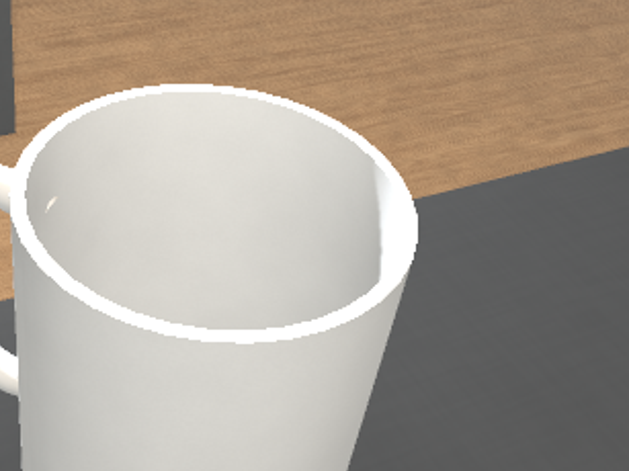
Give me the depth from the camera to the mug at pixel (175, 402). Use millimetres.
190 millimetres.

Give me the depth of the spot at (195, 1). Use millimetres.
2467 millimetres.

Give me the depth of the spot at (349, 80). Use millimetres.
2291 millimetres.

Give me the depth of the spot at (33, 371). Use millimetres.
210 millimetres.

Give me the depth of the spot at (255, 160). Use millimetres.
254 millimetres.

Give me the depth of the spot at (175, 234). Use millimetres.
270 millimetres.

